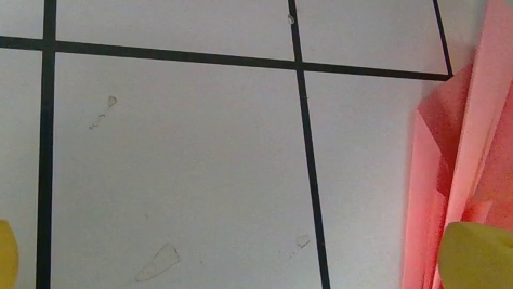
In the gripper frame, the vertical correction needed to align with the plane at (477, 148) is 2 in down.
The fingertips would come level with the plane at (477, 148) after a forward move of 5 in.
